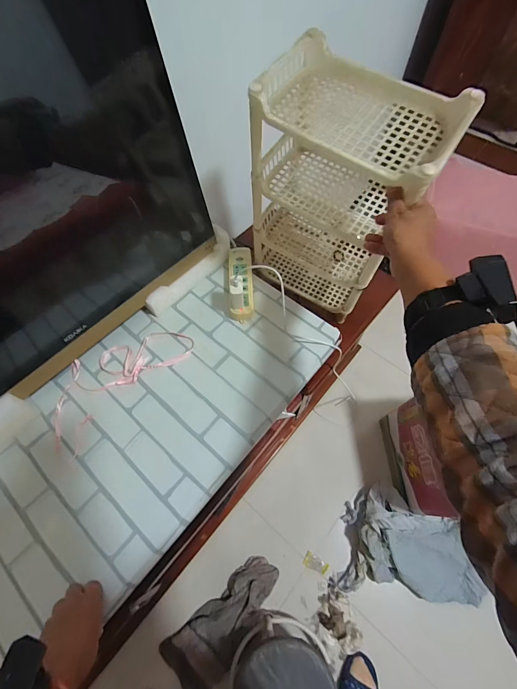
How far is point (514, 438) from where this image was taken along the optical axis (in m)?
0.223

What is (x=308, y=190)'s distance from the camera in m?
0.576

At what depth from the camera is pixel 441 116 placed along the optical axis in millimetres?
433

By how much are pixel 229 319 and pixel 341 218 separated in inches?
11.91

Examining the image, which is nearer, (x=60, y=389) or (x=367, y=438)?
(x=60, y=389)

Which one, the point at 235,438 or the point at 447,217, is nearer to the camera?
the point at 235,438

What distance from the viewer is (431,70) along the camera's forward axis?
1.122m

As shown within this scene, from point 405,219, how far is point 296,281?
435mm

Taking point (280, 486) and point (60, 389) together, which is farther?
point (280, 486)

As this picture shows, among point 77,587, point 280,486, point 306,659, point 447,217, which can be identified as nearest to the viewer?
point 77,587

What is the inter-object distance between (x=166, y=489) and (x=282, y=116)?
24.35 inches

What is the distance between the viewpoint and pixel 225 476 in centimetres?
55.7

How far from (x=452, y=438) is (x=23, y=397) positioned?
0.661 m

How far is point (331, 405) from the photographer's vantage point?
3.754 feet

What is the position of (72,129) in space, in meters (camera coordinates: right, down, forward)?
(-0.471, -0.545, 0.788)

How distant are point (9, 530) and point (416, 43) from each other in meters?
1.785

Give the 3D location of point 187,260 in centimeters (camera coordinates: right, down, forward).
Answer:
(-15.9, -18.8, 69.3)

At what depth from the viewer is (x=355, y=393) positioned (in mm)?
1188

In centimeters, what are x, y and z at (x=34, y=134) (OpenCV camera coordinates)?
(-56.9, -53.2, 78.9)

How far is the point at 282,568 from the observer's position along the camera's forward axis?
96.2 centimetres

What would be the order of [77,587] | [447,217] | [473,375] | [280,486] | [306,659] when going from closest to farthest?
[473,375] → [77,587] → [306,659] → [280,486] → [447,217]

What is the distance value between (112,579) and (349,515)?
30.40 inches

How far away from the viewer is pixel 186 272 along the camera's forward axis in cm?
70.2
